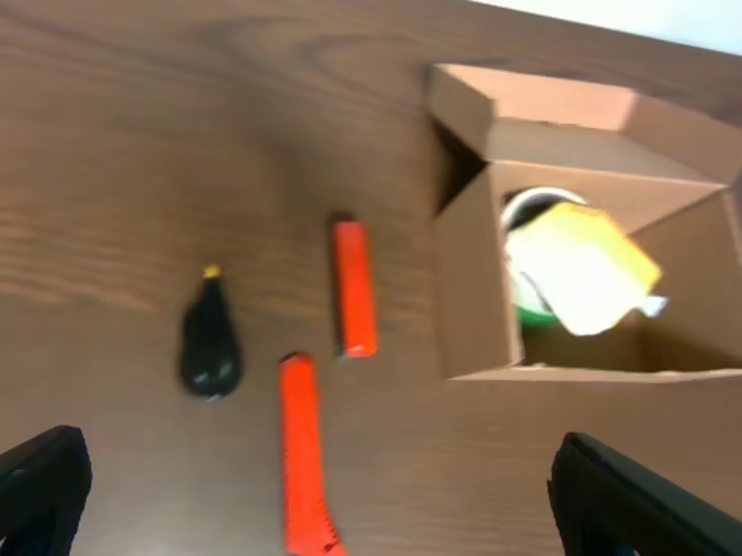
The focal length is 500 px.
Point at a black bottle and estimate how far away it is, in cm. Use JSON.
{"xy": [207, 348], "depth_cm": 33.8}
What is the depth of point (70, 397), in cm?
33.8
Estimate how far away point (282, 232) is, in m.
0.40
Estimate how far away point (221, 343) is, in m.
0.34
